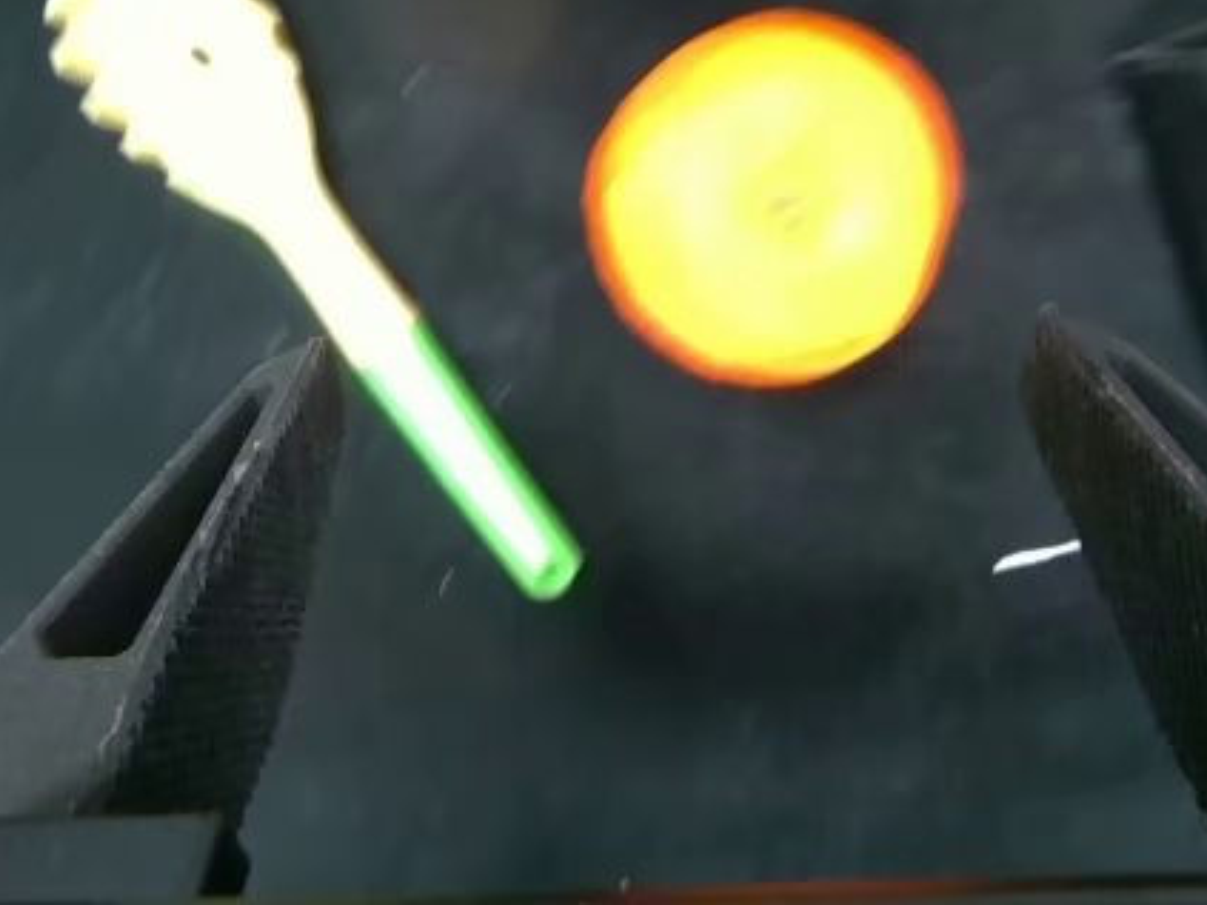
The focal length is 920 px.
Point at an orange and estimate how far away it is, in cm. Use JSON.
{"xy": [774, 167], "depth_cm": 17.2}
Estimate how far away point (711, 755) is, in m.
0.258
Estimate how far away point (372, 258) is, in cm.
22.0
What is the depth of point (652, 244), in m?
0.179
